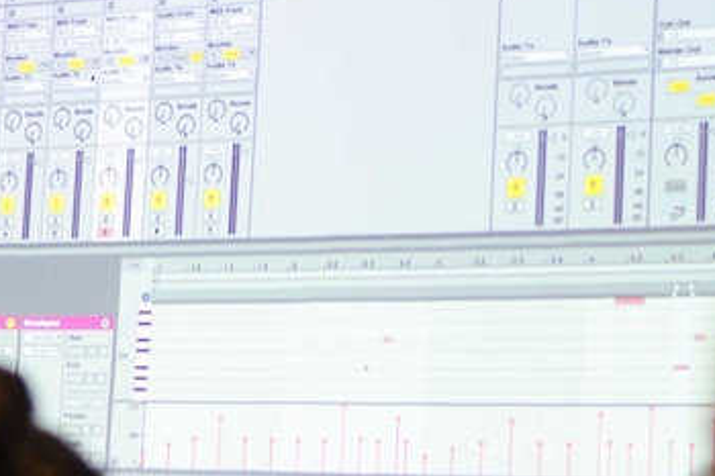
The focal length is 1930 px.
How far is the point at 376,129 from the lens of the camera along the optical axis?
2111 mm

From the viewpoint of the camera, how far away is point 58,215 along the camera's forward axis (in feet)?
7.29

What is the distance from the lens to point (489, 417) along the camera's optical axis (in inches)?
79.3

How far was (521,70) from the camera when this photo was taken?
2082 mm

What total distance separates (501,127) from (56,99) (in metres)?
0.54

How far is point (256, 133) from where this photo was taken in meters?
2.16

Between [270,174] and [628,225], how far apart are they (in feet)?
1.32

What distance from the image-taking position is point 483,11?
211 centimetres

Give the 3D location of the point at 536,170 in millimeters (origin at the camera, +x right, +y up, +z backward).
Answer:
(187, 70, -2049)

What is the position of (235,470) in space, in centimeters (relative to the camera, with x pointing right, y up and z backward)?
(-13, -25, -209)

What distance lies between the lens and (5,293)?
7.32ft

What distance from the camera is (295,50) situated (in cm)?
217

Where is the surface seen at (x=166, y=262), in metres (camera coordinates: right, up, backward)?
(-0.21, -0.03, -2.16)

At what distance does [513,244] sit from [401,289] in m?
0.13

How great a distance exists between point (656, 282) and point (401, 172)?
0.98 feet

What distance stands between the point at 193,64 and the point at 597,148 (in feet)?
1.58

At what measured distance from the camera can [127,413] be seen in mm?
2145

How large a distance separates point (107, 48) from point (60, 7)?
83mm
